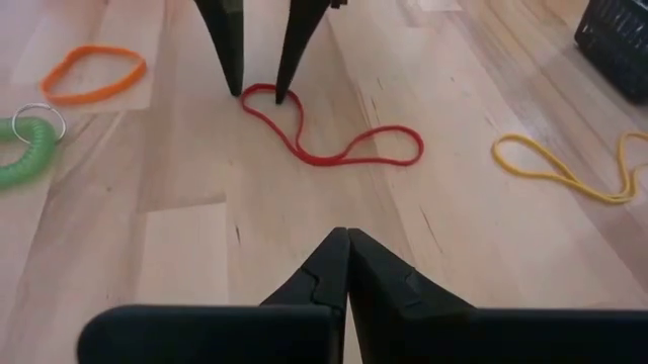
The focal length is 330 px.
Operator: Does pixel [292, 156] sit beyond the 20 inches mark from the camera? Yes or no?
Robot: no
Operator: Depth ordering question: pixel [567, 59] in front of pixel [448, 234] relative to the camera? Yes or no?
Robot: no
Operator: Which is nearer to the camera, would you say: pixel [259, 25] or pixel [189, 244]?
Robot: pixel [189, 244]
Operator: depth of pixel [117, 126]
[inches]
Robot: 8.0
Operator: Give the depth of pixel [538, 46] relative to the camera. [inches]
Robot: 11.4
